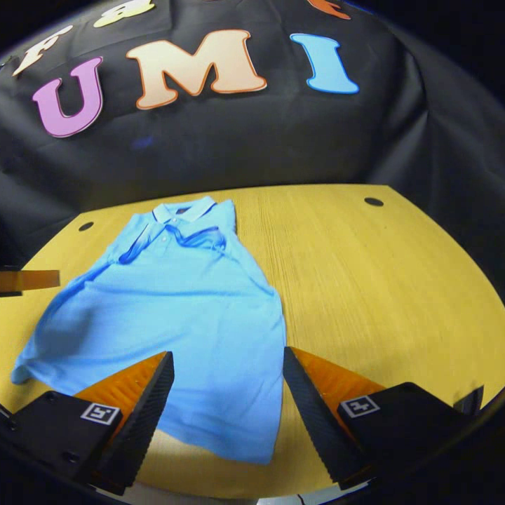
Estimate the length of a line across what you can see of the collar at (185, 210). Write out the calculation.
True size ≈ 14.6 cm
Edges: (154, 216), (212, 206)
Apparent size = √((212 − 154)² + (216 − 206)²) = 59 px
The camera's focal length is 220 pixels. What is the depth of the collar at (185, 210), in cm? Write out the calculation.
Depth = focal length × true size ÷ apparent size = 220 × 14.6 ÷ 59 = 54.4 cm
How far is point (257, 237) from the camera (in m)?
0.399
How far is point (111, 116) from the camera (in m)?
0.469
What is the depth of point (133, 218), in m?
0.526
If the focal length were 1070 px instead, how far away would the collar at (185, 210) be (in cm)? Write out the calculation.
Depth = focal length × true size ÷ apparent size = 1070 × 14.6 ÷ 59 = 264.8 cm
